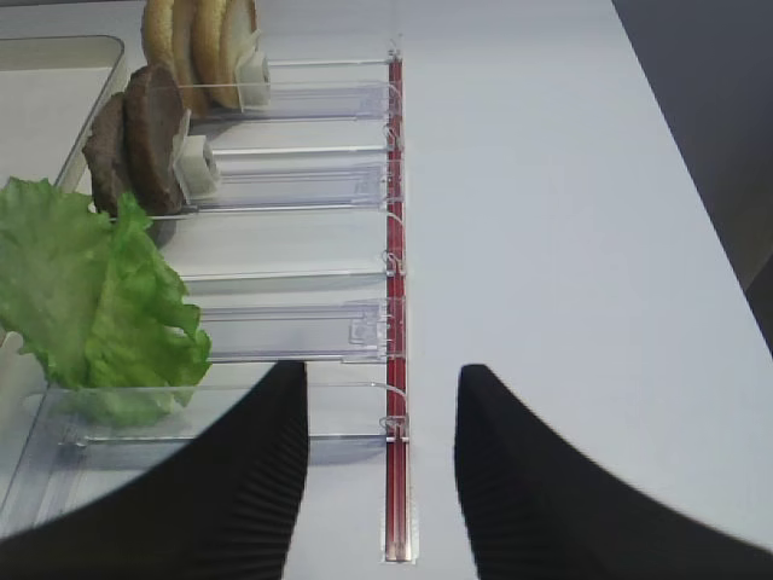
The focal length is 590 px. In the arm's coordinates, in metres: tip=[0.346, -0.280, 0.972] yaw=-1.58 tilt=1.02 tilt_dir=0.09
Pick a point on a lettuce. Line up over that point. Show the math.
Lettuce: pixel (89, 302)
Going straight down, the gripper lands at: (445, 562)
Error right in the picture ~ -0.174 m
Error up in the picture ~ 0.116 m
Picture right, in the arm's axes = (cos(yaw), sin(yaw)) = (cos(-1.58), sin(-1.58)) = (-0.009, -1.000)
Picture up, in the arm's axes = (-sin(yaw), cos(yaw)) = (1.000, -0.009)
Move = error right * picture right + error up * picture up = -0.174 * (-0.009, -1.000) + 0.116 * (1.000, -0.009) = (0.118, 0.173) m
Target = tip + move = (0.346, -0.280) + (0.118, 0.173) = (0.464, -0.107) m
Length of the move = sqrt(0.118**2 + 0.173**2) = 0.209 m
Lined up already (within 0.02 m)? 0.209 >= 0.02, so no
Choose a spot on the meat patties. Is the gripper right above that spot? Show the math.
Meat patties: pixel (139, 144)
Going straight down, the gripper lands at: (445, 562)
Error right in the picture ~ -0.152 m
Error up in the picture ~ 0.197 m
Picture right, in the arm's axes = (cos(yaw), sin(yaw)) = (cos(-1.58), sin(-1.58)) = (-0.009, -1.000)
Picture up, in the arm's axes = (-sin(yaw), cos(yaw)) = (1.000, -0.009)
Move = error right * picture right + error up * picture up = -0.152 * (-0.009, -1.000) + 0.197 * (1.000, -0.009) = (0.198, 0.150) m
Target = tip + move = (0.346, -0.280) + (0.198, 0.150) = (0.544, -0.130) m
Length of the move = sqrt(0.198**2 + 0.150**2) = 0.248 m
Lined up (within 0.02 m)? 0.248 >= 0.02, so no
